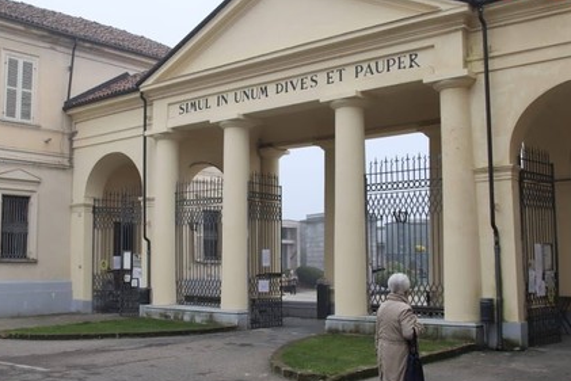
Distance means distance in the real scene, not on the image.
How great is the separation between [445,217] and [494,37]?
3343 millimetres

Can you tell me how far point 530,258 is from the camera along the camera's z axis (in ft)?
42.9

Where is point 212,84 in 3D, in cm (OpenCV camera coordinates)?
(-177, -255, 1668)

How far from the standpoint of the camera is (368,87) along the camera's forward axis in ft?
45.3

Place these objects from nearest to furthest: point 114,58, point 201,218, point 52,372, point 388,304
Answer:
point 388,304 → point 52,372 → point 201,218 → point 114,58

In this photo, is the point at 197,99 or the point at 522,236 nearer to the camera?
the point at 522,236

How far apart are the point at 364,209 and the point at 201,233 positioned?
754cm

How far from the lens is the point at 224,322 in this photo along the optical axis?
1580 cm

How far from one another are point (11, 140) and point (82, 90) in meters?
3.07

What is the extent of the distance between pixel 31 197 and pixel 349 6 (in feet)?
37.8

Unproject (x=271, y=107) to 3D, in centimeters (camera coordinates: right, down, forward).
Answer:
(-30, -183, 1536)

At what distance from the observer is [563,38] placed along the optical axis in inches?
466

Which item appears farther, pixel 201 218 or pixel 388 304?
pixel 201 218

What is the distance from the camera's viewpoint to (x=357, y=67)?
1405 centimetres

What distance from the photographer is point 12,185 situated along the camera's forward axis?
65.5 ft

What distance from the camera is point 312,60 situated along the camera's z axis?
1472 cm

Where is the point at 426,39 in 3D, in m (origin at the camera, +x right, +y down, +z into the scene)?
(2.62, -2.81, 13.06)

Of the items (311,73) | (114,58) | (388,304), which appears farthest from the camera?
(114,58)

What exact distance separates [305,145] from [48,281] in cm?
865

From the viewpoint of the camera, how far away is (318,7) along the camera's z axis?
14783 millimetres

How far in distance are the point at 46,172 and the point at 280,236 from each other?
7.61 meters

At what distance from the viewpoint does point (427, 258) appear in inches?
617

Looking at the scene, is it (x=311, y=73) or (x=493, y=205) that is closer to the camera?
(x=493, y=205)
